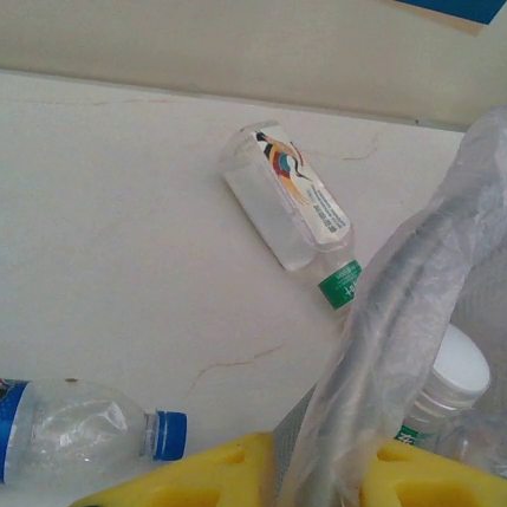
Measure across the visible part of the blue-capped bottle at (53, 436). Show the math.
Actual size: about 6.5 cm
Opposite edges: (53, 484), (55, 379)
Size in the image = sqrt((55 - 53)^2 + (484 - 379)^2) = 105 px
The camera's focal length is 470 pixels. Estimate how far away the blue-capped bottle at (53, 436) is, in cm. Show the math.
Distance from the camera = focal length * actual size / size in the image = 470 * 6.5 / 105 = 29.1 cm
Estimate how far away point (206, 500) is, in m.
0.071
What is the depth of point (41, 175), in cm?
38.2
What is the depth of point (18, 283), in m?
0.336
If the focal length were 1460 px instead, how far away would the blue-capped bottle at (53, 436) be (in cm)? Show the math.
Distance from the camera = focal length * actual size / size in the image = 1460 * 6.5 / 105 = 90.4 cm
